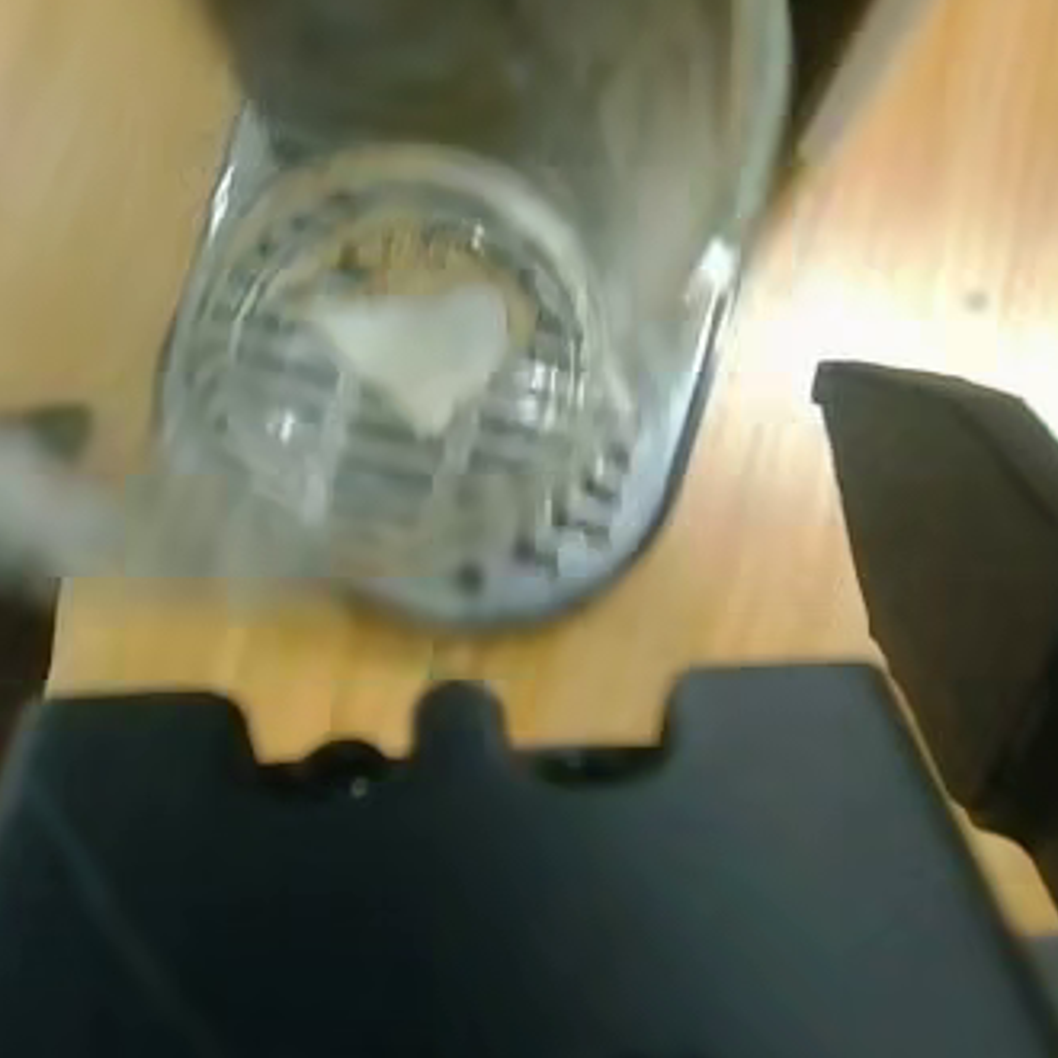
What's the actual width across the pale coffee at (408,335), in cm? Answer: roughly 2.4 centimeters
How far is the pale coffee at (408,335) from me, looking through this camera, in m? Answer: roughly 0.143 meters
